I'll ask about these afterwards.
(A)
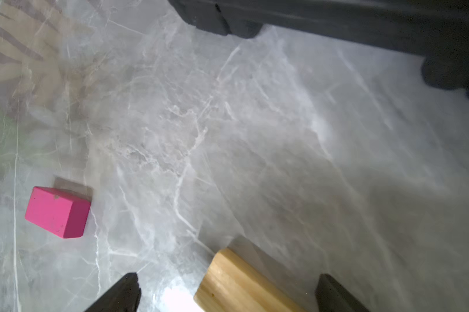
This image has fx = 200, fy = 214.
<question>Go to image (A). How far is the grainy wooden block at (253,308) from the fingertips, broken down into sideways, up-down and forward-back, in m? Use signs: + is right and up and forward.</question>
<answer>[+0.011, -0.009, -0.005]</answer>
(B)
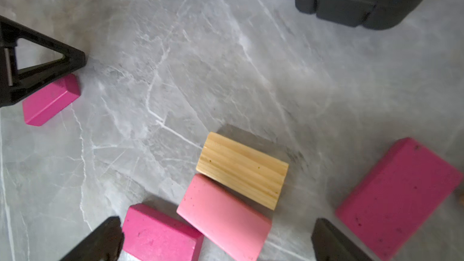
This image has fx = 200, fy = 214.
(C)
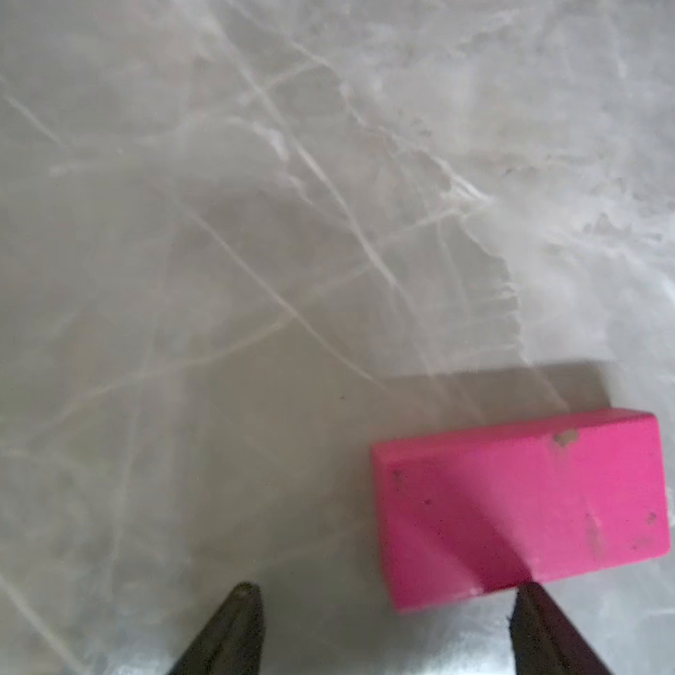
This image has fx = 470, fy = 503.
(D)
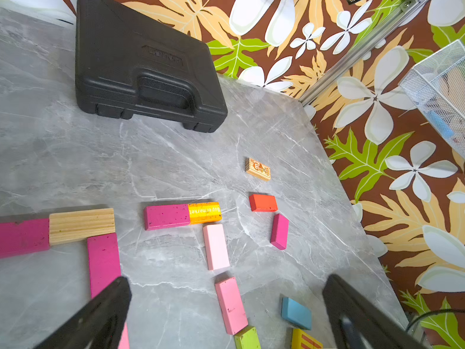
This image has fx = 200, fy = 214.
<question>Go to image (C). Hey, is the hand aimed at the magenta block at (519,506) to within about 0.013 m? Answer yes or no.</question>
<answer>no</answer>
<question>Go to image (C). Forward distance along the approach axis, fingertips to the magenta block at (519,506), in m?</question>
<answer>0.007</answer>
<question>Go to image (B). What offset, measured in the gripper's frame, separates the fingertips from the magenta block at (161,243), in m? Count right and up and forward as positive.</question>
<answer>[-0.041, -0.056, +0.029]</answer>
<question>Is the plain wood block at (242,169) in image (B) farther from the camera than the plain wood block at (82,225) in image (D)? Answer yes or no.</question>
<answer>no</answer>
